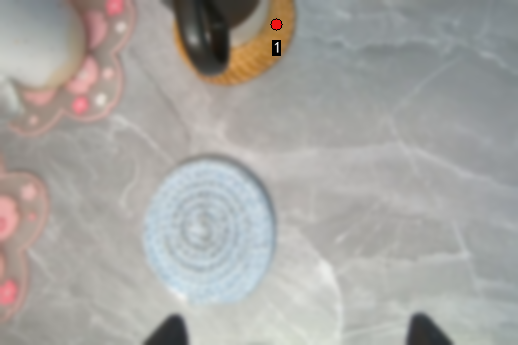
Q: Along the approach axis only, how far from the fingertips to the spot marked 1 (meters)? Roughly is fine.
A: 0.22
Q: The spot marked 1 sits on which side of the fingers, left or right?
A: left
